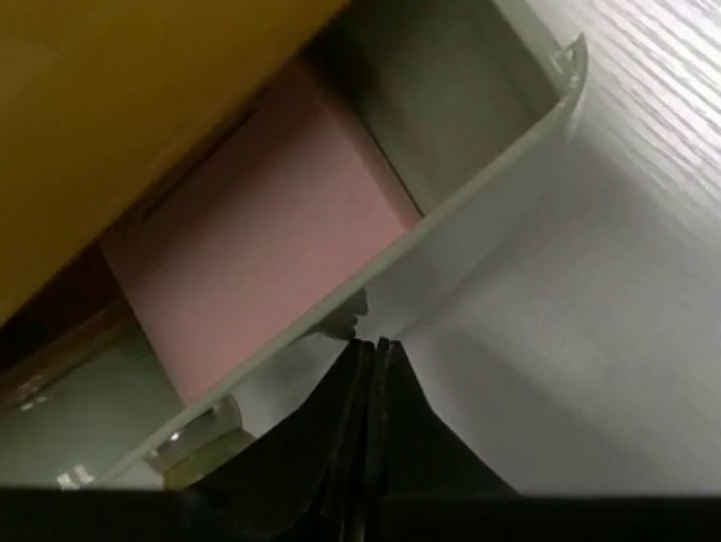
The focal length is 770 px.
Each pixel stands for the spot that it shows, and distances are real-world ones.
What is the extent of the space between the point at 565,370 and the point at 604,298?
0.021m

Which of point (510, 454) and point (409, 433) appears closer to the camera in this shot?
point (409, 433)

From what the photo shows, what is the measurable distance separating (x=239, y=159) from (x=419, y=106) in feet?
0.153

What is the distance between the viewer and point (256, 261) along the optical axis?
0.170 m

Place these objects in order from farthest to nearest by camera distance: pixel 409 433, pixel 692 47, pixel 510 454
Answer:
pixel 510 454
pixel 692 47
pixel 409 433

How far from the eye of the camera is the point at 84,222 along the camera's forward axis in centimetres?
13.1

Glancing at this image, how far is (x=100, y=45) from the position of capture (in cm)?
10.1

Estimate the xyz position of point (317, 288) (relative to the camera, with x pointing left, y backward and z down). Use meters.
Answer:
(0.009, -0.166, 0.004)

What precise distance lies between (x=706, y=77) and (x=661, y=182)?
0.026 m

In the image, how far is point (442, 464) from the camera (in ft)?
0.282

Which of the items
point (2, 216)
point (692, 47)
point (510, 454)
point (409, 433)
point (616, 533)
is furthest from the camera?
point (510, 454)

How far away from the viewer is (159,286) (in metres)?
0.180

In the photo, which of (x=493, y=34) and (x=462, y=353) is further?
(x=462, y=353)

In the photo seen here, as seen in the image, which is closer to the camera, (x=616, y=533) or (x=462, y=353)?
(x=616, y=533)

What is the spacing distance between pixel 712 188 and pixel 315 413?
115 mm

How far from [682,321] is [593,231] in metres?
0.030

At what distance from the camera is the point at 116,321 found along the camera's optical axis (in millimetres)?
203

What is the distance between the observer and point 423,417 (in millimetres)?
103

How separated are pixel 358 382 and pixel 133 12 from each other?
0.061 m

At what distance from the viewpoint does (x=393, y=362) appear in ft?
0.423

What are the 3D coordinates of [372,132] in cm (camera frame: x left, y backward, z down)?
(-0.3, -19.0, -3.4)

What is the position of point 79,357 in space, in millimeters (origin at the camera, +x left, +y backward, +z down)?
(75, -208, 23)

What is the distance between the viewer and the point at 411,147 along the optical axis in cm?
18.7
